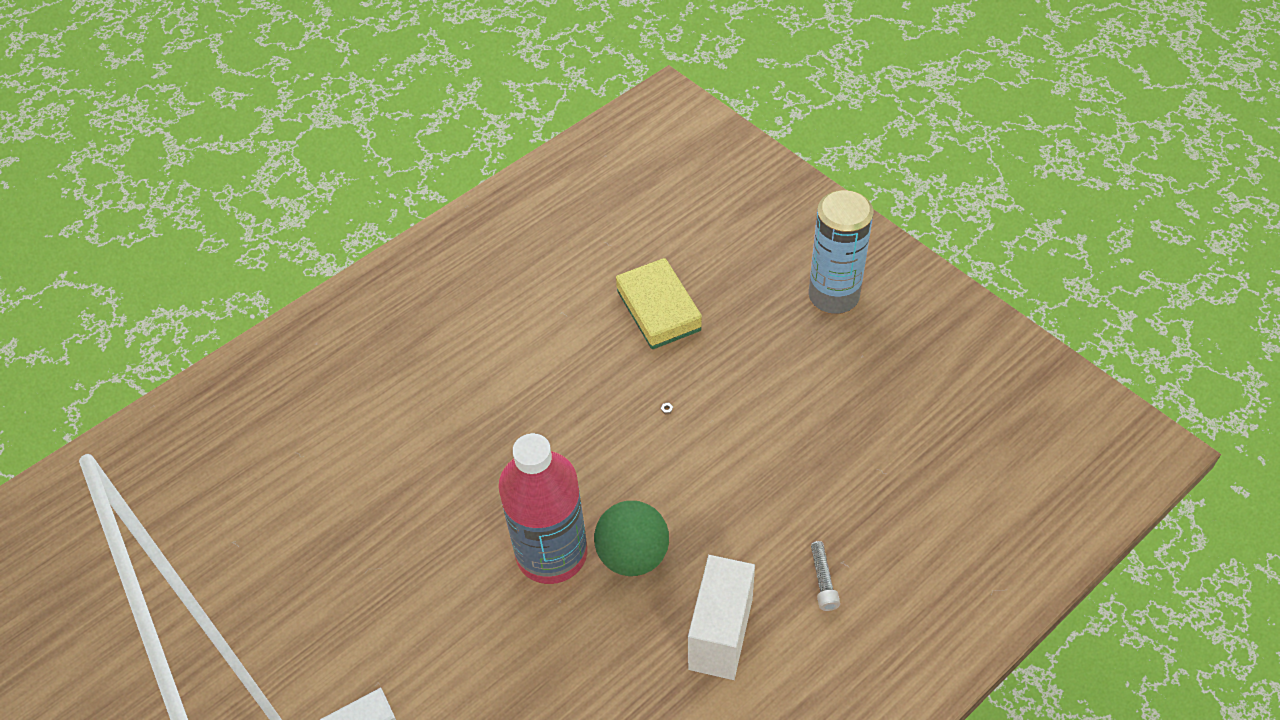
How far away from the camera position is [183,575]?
1150 millimetres

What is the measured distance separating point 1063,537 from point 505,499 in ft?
1.655

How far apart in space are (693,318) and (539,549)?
1.033 ft

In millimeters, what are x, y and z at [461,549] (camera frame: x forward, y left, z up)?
(1155, 163, -173)

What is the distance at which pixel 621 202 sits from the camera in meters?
1.407

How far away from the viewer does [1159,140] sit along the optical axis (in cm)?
245.0

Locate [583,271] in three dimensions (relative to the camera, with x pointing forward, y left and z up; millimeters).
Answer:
(1349, 60, 94)

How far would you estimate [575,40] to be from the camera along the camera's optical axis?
269.1 centimetres

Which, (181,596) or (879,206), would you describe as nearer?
(181,596)

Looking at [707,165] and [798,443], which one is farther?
[707,165]

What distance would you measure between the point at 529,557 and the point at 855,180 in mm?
1504

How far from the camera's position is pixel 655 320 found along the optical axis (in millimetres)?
1274

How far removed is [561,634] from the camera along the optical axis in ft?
3.616

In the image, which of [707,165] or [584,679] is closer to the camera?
[584,679]

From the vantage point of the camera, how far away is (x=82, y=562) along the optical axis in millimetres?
1162

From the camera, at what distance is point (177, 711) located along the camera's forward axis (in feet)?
1.934

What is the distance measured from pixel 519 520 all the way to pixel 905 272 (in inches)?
20.69
